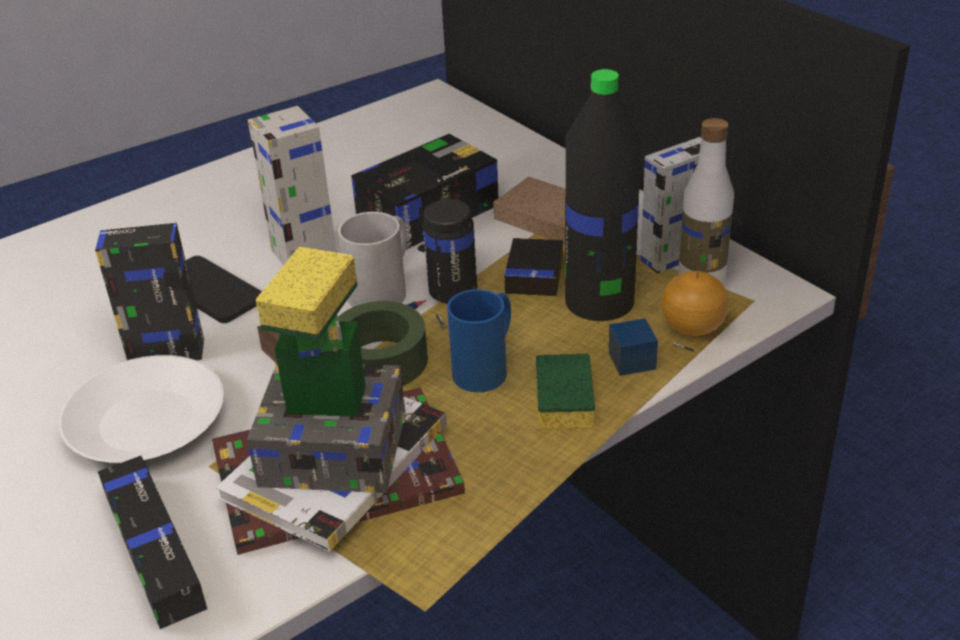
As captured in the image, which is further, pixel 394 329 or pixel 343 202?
pixel 343 202

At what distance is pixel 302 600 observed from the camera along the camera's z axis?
1.117 meters

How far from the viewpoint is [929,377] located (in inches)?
97.97

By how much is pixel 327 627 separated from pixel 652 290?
0.922 m

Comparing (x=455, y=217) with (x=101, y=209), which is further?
(x=101, y=209)

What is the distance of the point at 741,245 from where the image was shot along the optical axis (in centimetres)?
161.0

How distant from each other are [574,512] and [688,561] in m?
0.260

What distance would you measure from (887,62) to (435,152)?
0.633 metres

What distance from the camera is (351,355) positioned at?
44.74 inches

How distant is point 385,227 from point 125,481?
1.550 feet

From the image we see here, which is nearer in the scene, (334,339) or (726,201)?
(334,339)

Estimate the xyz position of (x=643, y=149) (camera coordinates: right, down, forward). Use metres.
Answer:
(0.239, -0.249, 1.697)

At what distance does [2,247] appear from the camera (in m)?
1.649

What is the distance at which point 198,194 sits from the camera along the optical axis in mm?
1744

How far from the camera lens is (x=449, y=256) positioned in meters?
1.440

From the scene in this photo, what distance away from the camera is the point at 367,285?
1458 millimetres

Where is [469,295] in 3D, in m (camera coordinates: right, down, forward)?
(-0.012, -0.028, 1.342)
